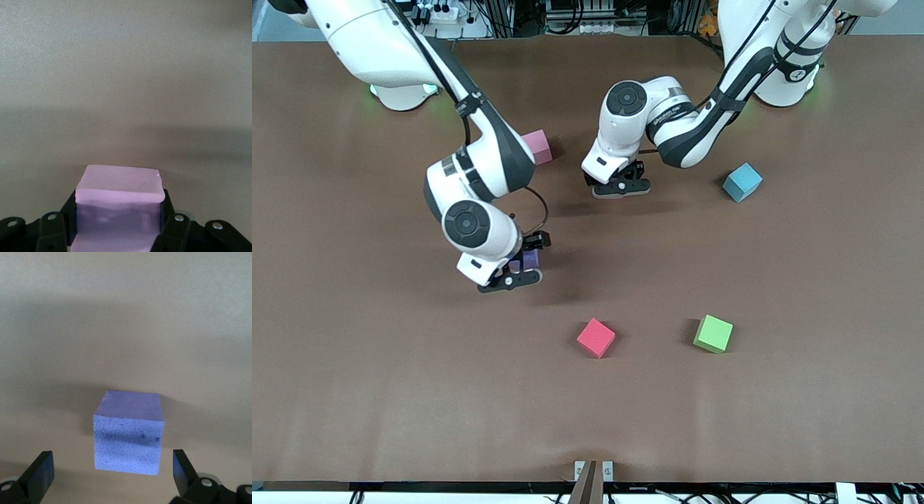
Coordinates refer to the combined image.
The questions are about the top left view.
Q: What is the Euclidean distance between the spot at pixel (198, 218) and the light pink block @ (119, 204)? I need it in inches. Number only.
A: 4.1
Q: What's the camera's distance to the spot at pixel (137, 54)? I need it in inches. Number only.
A: 6.5
Q: What's the depth of the spot at pixel (198, 218) in this frame? I need it in inches. Number only.
A: 7.7
